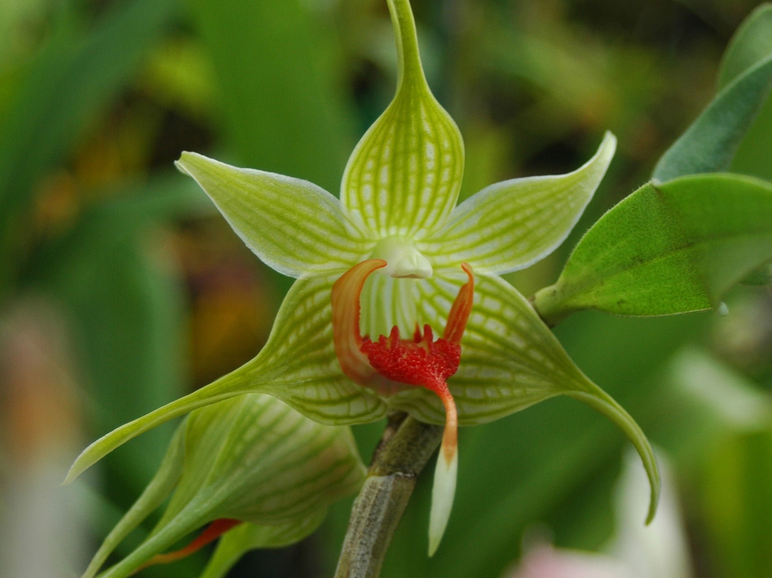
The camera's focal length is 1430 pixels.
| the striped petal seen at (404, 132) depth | 11.4 cm |
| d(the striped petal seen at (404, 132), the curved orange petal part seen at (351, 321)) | 1.6 cm |
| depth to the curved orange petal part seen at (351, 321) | 11.5 cm |
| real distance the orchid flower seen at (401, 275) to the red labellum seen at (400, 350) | 0.6 cm |
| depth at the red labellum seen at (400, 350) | 11.4 cm |
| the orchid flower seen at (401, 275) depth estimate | 11.4 cm |
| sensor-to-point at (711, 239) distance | 10.4 cm |
